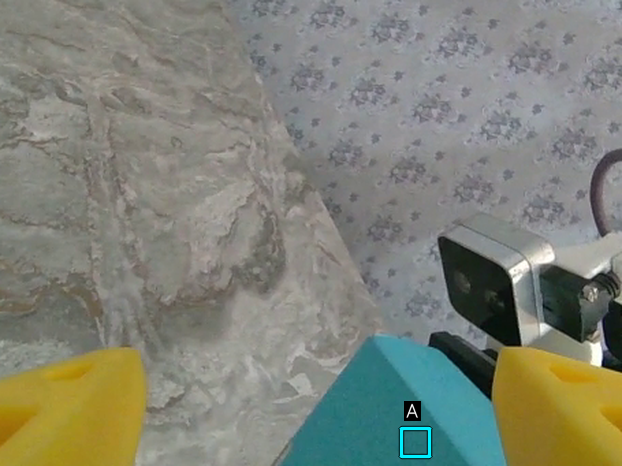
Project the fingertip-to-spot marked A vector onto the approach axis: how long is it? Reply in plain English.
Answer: 3.7 cm more.
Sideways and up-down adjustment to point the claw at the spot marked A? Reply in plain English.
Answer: Adjust 2.8 cm right and 6.4 cm down.
